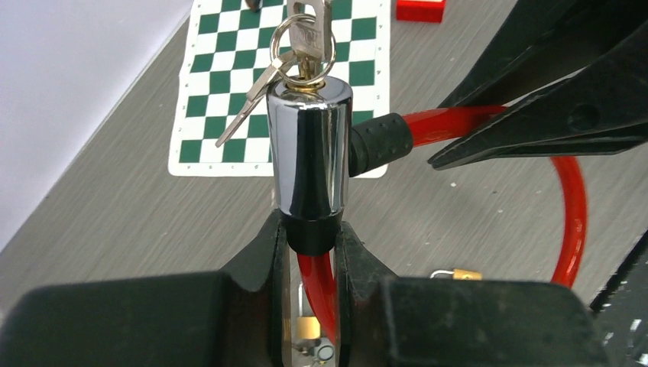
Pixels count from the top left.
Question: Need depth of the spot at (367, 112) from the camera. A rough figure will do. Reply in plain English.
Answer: It's about 18 in away.

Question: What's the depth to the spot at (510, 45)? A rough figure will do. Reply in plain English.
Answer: The spot at (510, 45) sits about 5 in away.

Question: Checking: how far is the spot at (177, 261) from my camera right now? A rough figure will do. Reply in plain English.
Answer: Depth: 19 in.

